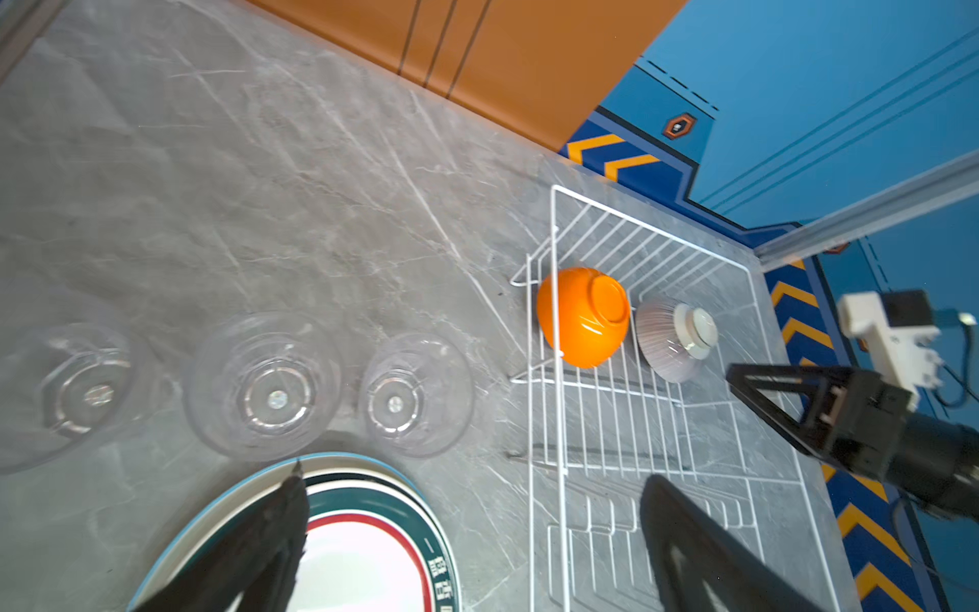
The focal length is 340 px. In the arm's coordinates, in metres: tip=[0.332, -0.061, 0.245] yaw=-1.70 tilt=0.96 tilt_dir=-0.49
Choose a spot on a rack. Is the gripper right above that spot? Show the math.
Rack: pixel (613, 428)
Going straight down, the gripper lands at: (356, 475)
Gap right in the picture ≈ 0.305 m
Gap up in the picture ≈ 0.041 m
Picture right, in the arm's axes = (cos(yaw), sin(yaw)) = (cos(-1.70), sin(-1.70)) = (-0.129, -0.992)
Picture up, in the arm's axes = (-sin(yaw), cos(yaw)) = (0.992, -0.129)
Move = gap right × picture right + gap up × picture up = 0.305 × (-0.129, -0.992) + 0.041 × (0.992, -0.129) = (0.001, -0.308) m
New position = tip + move = (0.332, -0.061) + (0.001, -0.308) = (0.333, -0.369) m
Distance to move = √(0.001² + (-0.308)²) = 0.308 m
Lined up (within 0.02 m)? 0.308 ≥ 0.02, so no
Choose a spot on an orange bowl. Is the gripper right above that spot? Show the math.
Orange bowl: pixel (593, 300)
Going straight down, the gripper lands at: (356, 475)
Gap right in the picture ≈ 0.215 m
Gap up in the picture ≈ 0.153 m
Picture right, in the arm's axes = (cos(yaw), sin(yaw)) = (cos(-1.70), sin(-1.70)) = (-0.129, -0.992)
Picture up, in the arm's axes = (-sin(yaw), cos(yaw)) = (0.992, -0.129)
Move = gap right × picture right + gap up × picture up = 0.215 × (-0.129, -0.992) + 0.153 × (0.992, -0.129) = (0.124, -0.233) m
New position = tip + move = (0.332, -0.061) + (0.124, -0.233) = (0.456, -0.294) m
Distance to move = √(0.124² + (-0.233)²) = 0.264 m
Lined up (within 0.02 m)? 0.264 ≥ 0.02, so no
